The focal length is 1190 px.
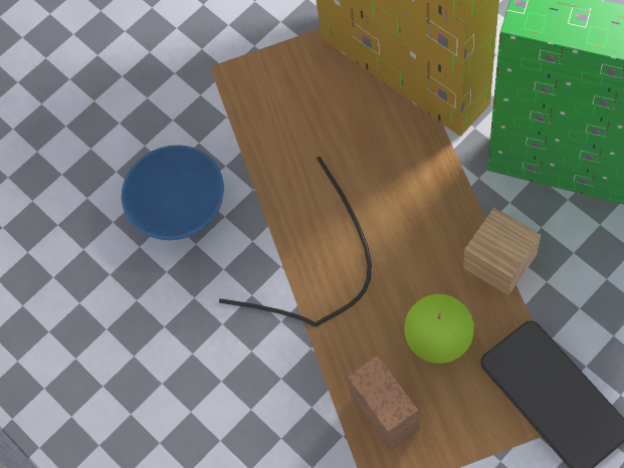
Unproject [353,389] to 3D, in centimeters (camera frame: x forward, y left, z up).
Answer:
(110.2, -3.8, -14.4)

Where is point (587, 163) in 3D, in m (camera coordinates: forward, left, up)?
(1.157, -0.270, 0.069)

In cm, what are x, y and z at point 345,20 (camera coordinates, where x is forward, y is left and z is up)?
(124.3, -3.5, 22.4)

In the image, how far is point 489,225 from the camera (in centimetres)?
115.9

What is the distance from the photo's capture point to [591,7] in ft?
3.28

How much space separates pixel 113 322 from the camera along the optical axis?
1.22 m

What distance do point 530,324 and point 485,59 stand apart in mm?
265

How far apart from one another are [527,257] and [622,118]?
0.17 metres

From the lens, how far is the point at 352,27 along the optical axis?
1.24 metres

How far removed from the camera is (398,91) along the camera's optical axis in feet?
4.22

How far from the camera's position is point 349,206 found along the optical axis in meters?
1.24

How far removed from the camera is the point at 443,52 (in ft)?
3.73

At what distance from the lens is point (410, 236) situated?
4.005 feet

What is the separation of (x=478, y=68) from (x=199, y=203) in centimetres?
32.4

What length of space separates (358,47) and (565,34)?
326 millimetres

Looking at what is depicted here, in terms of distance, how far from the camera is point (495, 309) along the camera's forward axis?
1.18 metres
